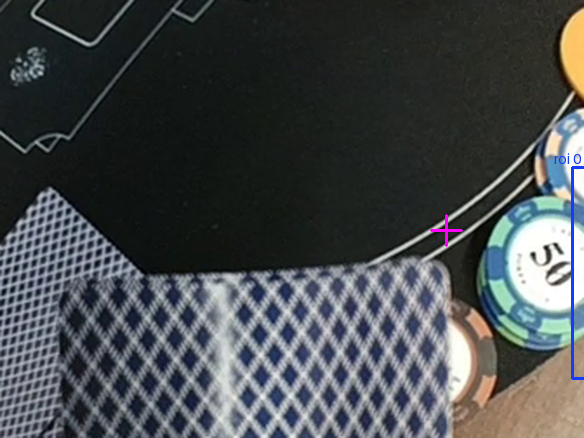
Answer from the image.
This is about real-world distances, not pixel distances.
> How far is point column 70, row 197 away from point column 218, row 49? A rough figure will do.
Approx. 8 cm
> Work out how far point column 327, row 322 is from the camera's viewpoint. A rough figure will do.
Approx. 7 cm
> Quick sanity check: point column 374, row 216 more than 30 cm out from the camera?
No
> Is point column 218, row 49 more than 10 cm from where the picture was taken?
Yes
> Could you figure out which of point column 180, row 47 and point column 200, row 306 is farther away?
Point column 180, row 47
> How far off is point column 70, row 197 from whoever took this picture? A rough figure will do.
Approx. 20 cm
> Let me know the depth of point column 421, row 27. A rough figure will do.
Approx. 20 cm
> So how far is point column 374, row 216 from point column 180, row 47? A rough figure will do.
Approx. 10 cm
